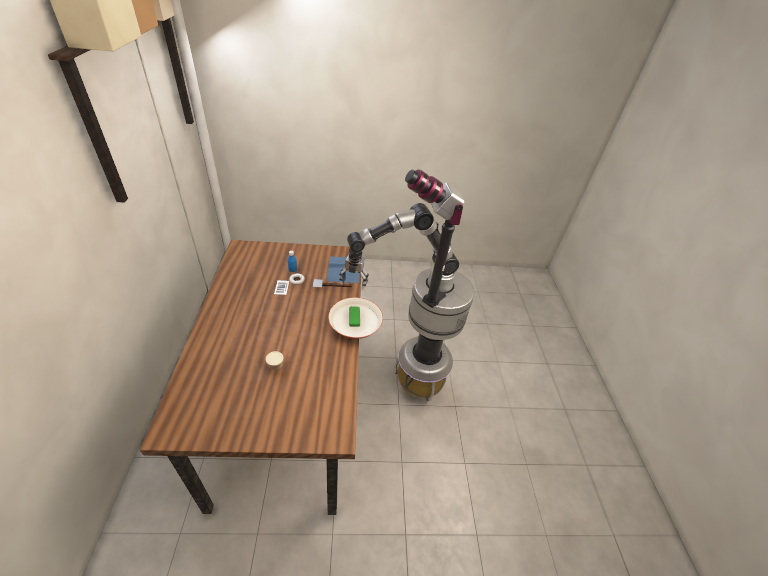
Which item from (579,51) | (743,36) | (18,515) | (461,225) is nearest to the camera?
(18,515)

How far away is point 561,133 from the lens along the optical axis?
10.335ft

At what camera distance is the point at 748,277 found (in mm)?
2008

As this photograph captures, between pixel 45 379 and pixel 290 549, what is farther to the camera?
pixel 290 549

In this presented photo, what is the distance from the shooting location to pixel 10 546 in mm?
1532

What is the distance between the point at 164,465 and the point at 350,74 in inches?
109.89

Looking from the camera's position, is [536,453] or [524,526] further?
[536,453]

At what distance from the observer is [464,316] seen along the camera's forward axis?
2243 mm

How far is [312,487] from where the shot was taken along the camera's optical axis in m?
2.358

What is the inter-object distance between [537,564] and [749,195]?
86.57 inches

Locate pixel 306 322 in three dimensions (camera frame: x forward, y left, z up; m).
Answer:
(2.227, 0.427, -0.190)

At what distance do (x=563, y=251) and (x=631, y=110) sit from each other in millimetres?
1290

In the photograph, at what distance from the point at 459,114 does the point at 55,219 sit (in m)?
2.573

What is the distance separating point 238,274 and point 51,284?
3.058 feet

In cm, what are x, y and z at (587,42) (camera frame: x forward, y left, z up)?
(272.9, -137.5, 165.9)

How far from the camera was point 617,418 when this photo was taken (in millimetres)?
2878

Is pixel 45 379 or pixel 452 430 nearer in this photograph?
pixel 45 379

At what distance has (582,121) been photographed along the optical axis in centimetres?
309.0

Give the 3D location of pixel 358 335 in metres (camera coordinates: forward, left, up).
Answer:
(2.170, 0.137, -0.255)

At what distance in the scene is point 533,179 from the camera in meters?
3.414

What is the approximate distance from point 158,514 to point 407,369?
159.4cm

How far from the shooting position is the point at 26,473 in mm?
1592

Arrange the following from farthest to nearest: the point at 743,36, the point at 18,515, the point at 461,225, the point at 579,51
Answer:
the point at 461,225 → the point at 579,51 → the point at 743,36 → the point at 18,515
